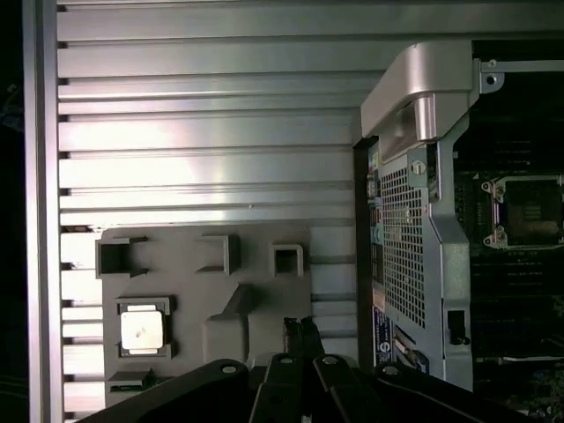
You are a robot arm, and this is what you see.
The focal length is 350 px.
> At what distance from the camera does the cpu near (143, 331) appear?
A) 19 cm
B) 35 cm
B)
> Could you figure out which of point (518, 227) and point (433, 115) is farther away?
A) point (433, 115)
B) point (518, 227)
B)
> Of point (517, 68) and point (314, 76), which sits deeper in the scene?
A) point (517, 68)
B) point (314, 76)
B)
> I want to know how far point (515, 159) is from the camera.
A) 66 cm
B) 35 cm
B)
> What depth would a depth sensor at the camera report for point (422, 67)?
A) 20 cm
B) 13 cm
A)
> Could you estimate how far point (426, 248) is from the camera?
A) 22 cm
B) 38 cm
A)
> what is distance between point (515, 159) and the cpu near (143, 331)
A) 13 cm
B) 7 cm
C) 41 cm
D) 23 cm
C)
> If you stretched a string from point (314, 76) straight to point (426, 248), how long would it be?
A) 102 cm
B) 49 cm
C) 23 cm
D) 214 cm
C)
